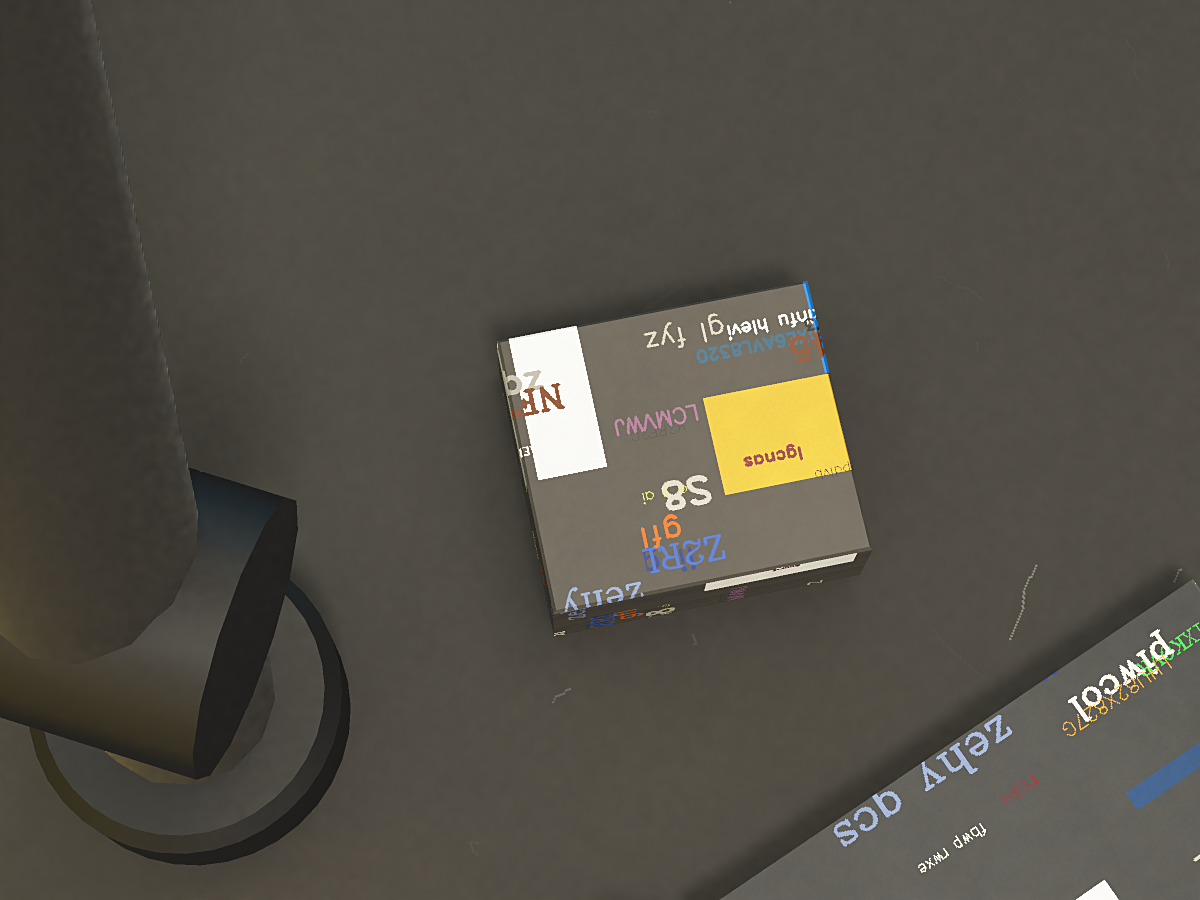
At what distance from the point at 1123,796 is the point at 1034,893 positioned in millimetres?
34

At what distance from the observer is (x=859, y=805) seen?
627 millimetres

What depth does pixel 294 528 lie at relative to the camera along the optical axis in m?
0.515

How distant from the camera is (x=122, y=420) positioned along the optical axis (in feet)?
1.300

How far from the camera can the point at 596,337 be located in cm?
64.9

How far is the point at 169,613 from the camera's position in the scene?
47.1cm

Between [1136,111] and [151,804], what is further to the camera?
[1136,111]

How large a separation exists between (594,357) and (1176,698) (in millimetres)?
173

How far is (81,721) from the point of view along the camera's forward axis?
0.482 m

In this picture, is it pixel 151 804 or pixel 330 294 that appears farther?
pixel 330 294

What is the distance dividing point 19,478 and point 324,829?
267 mm

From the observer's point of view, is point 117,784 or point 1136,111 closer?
point 117,784

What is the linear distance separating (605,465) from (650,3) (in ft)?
0.486

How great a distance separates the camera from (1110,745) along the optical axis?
632mm

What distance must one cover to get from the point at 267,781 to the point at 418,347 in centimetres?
13.2

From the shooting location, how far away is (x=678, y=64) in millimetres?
703

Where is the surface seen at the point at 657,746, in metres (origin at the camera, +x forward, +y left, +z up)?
(0.651, -0.015, -0.078)

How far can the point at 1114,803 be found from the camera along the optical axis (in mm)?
629

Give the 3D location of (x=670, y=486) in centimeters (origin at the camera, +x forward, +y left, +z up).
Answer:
(63.8, -1.8, -0.9)

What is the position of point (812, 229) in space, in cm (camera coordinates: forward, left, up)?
(69.0, -5.9, 6.1)

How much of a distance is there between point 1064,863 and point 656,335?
0.170 m
